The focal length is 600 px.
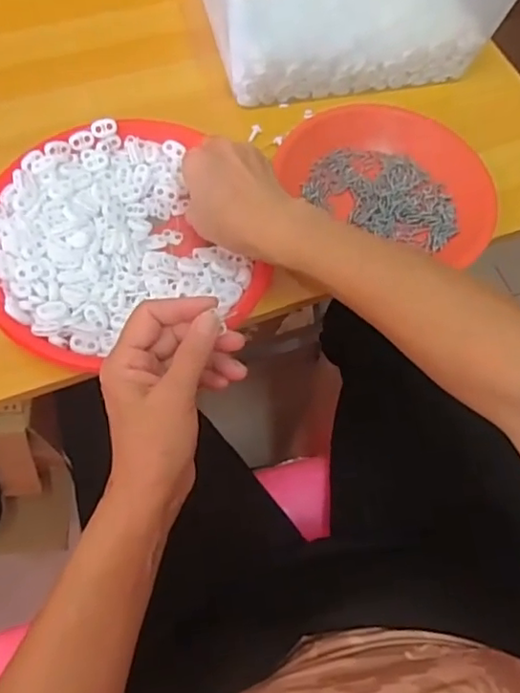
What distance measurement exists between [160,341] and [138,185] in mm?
193

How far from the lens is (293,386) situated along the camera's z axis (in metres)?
0.95

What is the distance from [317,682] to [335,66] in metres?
0.51

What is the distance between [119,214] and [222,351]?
189mm

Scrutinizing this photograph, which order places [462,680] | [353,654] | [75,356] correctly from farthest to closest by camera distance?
[75,356] → [353,654] → [462,680]

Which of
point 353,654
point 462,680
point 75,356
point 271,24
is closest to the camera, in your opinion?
point 462,680

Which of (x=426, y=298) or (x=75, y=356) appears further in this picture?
(x=75, y=356)

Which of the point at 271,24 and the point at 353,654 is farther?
the point at 271,24

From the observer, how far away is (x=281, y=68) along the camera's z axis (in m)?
0.54

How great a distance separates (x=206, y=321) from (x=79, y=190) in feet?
0.68

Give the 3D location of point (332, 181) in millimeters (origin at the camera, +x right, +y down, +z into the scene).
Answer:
(67, -154, 543)

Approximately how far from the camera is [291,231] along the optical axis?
39.1cm

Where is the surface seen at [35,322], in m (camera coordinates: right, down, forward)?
(-0.168, -0.020, 0.446)

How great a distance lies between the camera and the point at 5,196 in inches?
18.98

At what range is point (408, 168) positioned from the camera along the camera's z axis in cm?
55.3

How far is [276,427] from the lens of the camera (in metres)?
0.93

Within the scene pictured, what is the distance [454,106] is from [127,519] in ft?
1.78

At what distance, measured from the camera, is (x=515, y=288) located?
1088 millimetres

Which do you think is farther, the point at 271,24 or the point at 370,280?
the point at 271,24

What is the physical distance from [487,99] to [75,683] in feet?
2.06

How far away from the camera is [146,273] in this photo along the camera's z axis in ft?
1.58

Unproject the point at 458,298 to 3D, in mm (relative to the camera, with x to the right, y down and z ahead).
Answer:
(112, -28, 335)

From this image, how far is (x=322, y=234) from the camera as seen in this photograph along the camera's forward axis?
38.3cm
